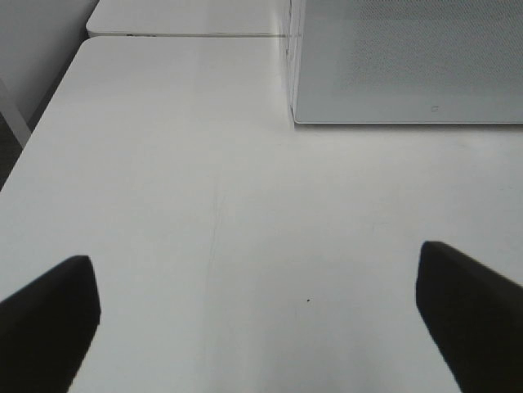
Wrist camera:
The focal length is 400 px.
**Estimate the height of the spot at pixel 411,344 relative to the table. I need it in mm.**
Approx. 0 mm

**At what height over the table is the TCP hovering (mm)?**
Approx. 246 mm

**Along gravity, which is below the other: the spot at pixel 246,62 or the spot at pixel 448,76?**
The spot at pixel 246,62

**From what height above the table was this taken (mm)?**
Approx. 357 mm

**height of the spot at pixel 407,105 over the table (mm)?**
Approx. 42 mm

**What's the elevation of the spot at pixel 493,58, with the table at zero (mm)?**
Approx. 107 mm

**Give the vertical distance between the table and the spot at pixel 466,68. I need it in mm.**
Approx. 94 mm

